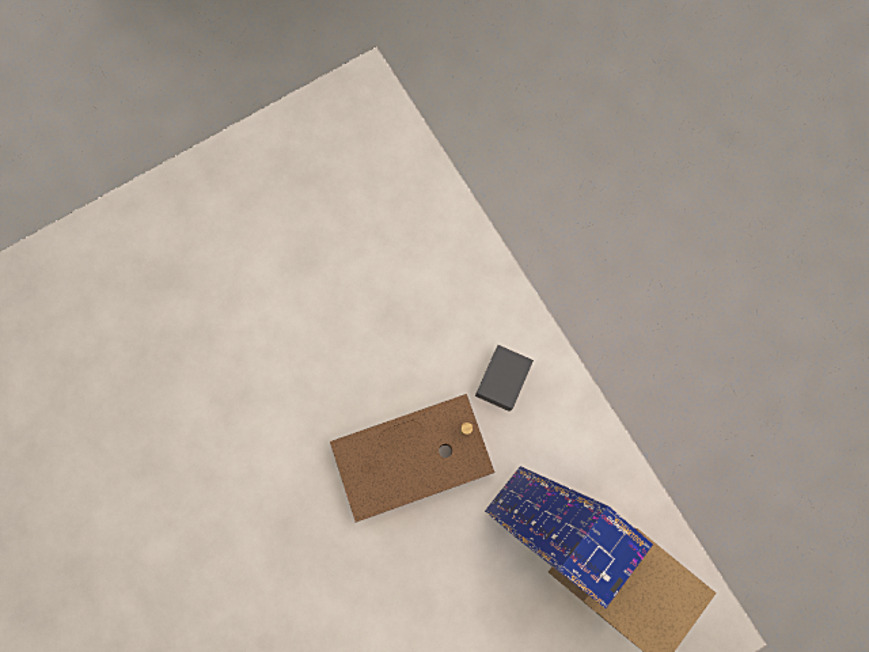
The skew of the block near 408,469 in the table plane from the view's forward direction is 69 degrees.
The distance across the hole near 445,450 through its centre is 0.014 m.
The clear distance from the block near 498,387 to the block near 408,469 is 0.010 m.
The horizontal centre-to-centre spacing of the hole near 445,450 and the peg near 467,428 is 0.029 m.
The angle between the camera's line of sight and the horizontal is 79 degrees.
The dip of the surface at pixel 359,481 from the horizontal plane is 1 degree.
